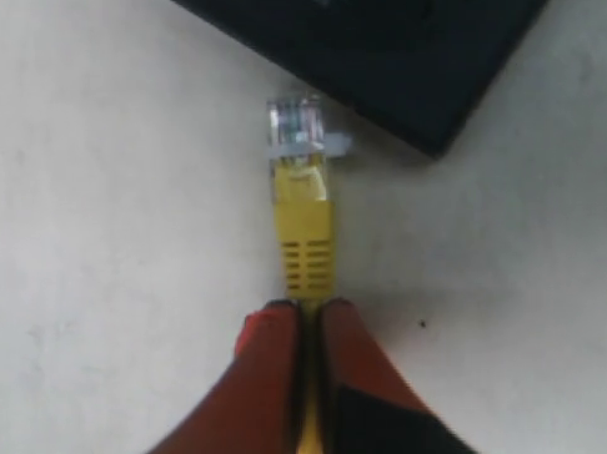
Of pixel column 520, row 139 and pixel column 54, row 71, which one is farther from the camera?
Answer:
Looks like pixel column 54, row 71.
I'm trying to figure out if pixel column 503, row 43 or pixel column 204, row 50 is closer to the camera. Which?
Answer:
Closer: pixel column 503, row 43
From this vantage point, how far off is pixel column 181, row 206? (in inches)
Answer:
It's about 5.3 inches away.
How far back from the lens is pixel column 89, row 307? (in inches)
Answer:
Around 5.5 inches.
What's the camera's distance to pixel column 160, row 366? (in inches)
Answer:
That's 5.4 inches.
